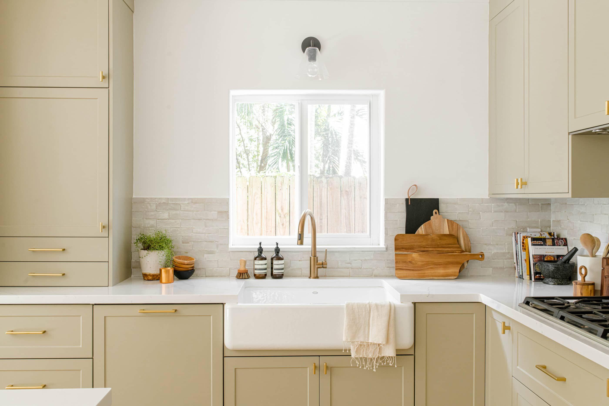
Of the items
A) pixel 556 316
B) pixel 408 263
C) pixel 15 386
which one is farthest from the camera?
pixel 408 263

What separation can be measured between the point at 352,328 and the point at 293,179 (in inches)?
44.4

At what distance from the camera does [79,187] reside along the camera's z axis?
7.30 feet

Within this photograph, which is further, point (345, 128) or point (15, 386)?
point (345, 128)

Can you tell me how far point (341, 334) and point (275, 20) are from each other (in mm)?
1903

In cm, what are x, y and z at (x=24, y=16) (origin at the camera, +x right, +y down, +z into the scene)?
(-151, -100, 220)

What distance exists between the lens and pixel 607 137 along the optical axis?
6.07 ft

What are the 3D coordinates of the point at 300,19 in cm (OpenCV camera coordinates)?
(-3, -115, 256)

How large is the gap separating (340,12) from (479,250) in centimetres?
174

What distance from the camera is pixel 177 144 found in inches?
101

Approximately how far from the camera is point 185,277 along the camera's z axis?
243 cm

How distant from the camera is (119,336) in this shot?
6.54ft

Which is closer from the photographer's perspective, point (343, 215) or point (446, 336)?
point (446, 336)

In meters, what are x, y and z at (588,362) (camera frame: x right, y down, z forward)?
(0.92, 0.51, 1.32)

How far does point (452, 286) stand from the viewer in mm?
2217

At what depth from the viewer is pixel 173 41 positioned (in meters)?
2.55

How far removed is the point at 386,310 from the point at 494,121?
1.40 meters

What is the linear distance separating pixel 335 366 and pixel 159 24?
2255 millimetres

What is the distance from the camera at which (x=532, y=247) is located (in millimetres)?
2412

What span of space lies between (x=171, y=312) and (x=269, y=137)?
1.28m

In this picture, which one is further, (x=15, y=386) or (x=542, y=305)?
(x=15, y=386)

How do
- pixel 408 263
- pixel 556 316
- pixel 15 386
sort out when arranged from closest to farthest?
pixel 556 316, pixel 15 386, pixel 408 263

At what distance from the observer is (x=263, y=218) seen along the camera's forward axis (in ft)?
8.89
